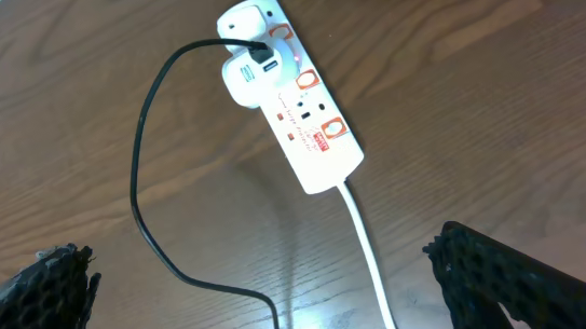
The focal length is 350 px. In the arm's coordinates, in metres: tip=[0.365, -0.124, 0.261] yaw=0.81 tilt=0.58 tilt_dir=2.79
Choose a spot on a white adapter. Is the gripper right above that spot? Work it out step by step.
White adapter: pixel (275, 83)
Where the gripper would land: (316, 197)
Error right in the picture ≈ -0.031 m
Error up in the picture ≈ 0.105 m
Picture right, in the arm's axes = (cos(yaw), sin(yaw)) = (cos(0.81), sin(0.81)) = (0.689, 0.724)
Picture up, in the arm's axes = (-sin(yaw), cos(yaw)) = (-0.724, 0.689)
Move = error right · picture right + error up · picture up = -0.031 · (0.689, 0.724) + 0.105 · (-0.724, 0.689) = (-0.097, 0.050) m
Goal = tip + move = (0.365, -0.124) + (-0.097, 0.050) = (0.268, -0.074) m
Distance to move = √((-0.097)² + 0.050²) = 0.109 m
Lined up (within 0.02 m)? 0.109 ≥ 0.02, so no
